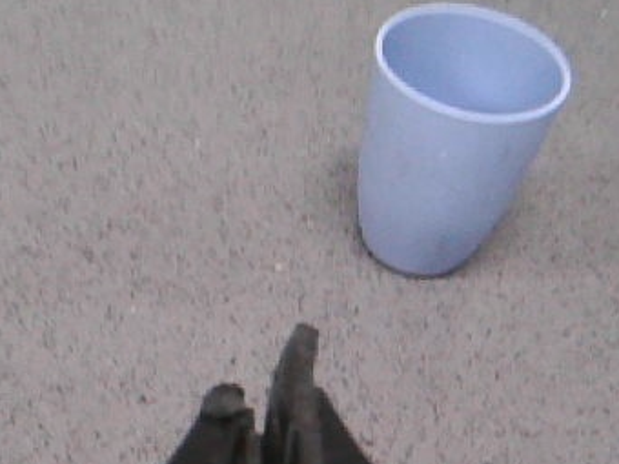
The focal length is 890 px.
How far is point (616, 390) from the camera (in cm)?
38.0
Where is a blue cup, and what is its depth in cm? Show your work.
Location: (470, 86)
Edges: (444, 273), (480, 8)
Span in the image = √((480 - 444)² + (273 - 8)²) = 267 px
True span ≈ 11.7 cm
Depth = focal length · true span / span in the image = 890 · 11.7 / 267 = 39.0 cm
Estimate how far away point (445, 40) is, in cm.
38.7
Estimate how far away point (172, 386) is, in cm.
35.8
